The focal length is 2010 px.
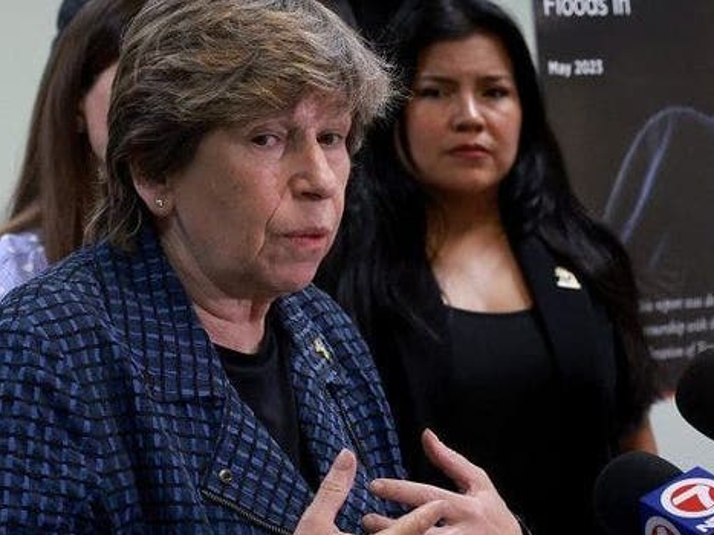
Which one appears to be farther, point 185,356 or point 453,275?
point 453,275

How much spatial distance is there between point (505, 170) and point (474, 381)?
12.6 inches

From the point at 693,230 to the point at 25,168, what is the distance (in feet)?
3.28

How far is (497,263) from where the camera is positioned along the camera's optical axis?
265 cm

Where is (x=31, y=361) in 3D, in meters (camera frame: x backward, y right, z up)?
(-1.48, -0.24, -0.07)

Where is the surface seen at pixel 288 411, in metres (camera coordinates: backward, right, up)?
(-1.67, -0.06, -0.12)

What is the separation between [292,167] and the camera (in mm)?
1598

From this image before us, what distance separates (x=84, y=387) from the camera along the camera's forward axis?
58.8 inches

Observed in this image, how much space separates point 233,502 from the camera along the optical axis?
1535 mm

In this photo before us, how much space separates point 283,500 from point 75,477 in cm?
18

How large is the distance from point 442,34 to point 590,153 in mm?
303

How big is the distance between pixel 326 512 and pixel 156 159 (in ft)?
1.13

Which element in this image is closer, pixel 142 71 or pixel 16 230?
pixel 142 71

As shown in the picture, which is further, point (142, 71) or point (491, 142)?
point (491, 142)

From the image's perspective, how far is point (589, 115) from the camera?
2.80 meters

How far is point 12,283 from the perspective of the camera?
2309mm

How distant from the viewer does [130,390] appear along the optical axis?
4.97 ft

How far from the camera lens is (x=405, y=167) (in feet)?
8.74

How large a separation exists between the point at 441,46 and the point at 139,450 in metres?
1.26

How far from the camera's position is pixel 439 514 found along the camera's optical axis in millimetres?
1496

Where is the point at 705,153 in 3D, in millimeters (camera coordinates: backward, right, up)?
(-2927, 510, 167)
